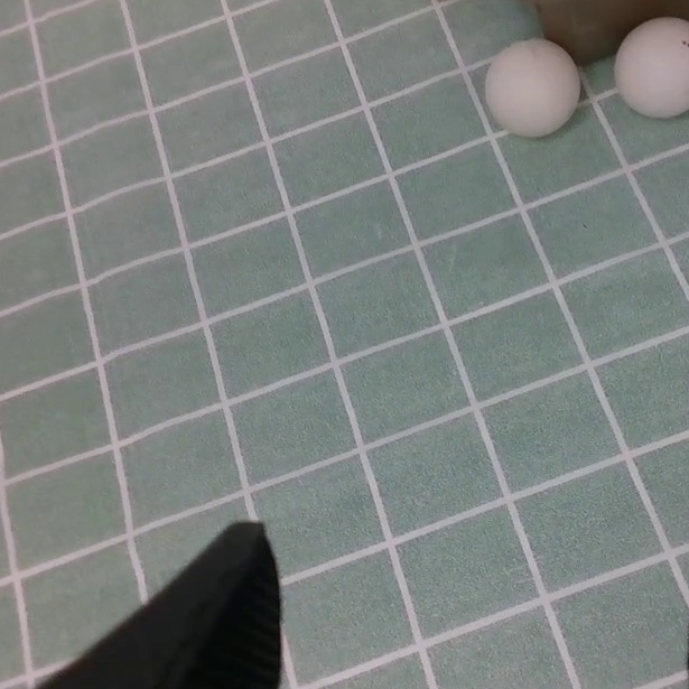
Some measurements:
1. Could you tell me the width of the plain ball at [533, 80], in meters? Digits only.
0.039
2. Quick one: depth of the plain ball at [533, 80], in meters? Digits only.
0.407
